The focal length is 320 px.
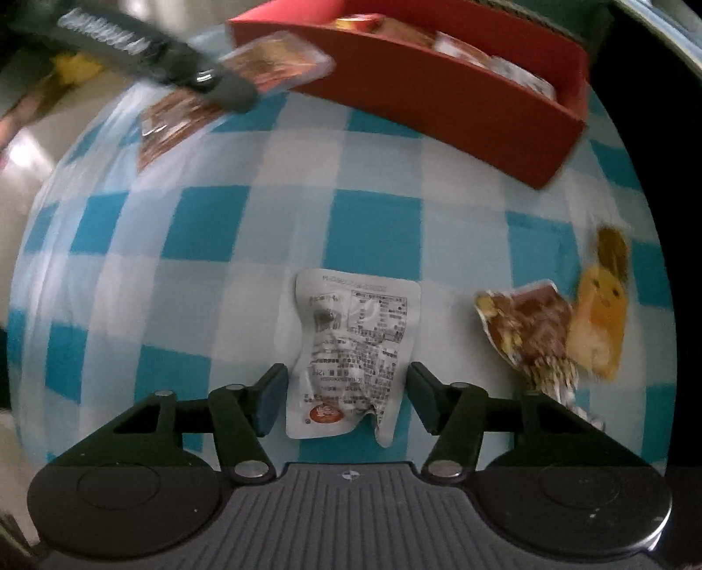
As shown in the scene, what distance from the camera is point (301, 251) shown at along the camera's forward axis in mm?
183

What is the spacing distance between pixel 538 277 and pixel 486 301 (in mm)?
47

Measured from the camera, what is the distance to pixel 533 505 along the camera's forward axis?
1.64 inches

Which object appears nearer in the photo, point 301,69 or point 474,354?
point 301,69

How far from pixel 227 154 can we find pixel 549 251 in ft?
0.76

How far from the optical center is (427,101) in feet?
0.60

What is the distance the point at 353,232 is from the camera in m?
0.19

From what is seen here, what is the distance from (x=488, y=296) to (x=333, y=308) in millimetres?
82

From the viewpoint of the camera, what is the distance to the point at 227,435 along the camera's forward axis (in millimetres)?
67

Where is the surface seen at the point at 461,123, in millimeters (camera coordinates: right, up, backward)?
(72, 111, -181)

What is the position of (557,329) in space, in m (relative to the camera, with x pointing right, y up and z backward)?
(0.111, -0.018, -0.148)

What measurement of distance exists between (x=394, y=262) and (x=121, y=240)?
0.624 feet

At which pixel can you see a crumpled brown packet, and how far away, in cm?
(531,333), 14.7 cm

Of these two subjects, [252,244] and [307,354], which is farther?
[252,244]

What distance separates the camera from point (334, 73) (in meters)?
0.20

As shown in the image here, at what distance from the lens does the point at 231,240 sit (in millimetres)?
187

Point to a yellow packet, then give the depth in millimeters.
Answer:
(601,316), 151 millimeters

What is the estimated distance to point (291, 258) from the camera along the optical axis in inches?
7.16

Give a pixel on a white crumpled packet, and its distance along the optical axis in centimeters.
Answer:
(351, 347), 14.0 centimeters

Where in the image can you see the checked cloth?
(220, 219)
